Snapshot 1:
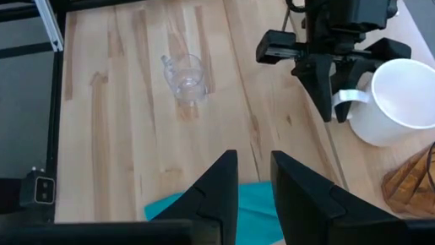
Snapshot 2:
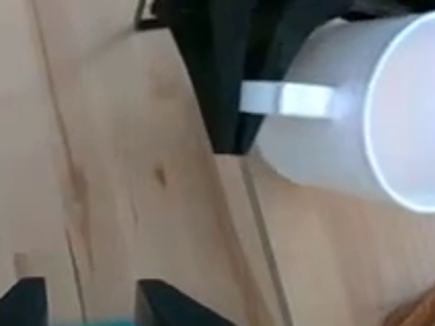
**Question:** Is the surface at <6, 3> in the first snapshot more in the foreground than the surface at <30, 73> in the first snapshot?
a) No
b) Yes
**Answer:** b

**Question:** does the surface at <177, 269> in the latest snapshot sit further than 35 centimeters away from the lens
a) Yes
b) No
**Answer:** a

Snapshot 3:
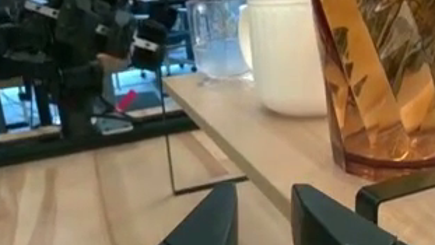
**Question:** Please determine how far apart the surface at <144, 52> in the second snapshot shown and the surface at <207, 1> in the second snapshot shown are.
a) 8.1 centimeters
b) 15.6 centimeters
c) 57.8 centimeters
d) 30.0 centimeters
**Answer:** d

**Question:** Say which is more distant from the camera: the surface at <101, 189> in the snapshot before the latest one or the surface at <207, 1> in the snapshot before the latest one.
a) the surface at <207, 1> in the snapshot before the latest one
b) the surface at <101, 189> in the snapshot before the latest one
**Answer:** b

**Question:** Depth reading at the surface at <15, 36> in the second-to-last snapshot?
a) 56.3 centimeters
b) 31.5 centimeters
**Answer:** a

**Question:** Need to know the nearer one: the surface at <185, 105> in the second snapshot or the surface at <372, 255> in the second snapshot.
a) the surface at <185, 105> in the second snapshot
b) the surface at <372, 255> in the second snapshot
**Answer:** b

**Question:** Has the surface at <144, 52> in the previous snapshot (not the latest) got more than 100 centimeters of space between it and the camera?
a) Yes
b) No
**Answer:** b

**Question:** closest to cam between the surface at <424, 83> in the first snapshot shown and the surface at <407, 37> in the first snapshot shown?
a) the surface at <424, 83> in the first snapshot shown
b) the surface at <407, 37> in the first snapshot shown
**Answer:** a

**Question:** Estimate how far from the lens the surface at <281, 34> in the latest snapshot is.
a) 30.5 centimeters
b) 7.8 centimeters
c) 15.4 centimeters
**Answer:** a

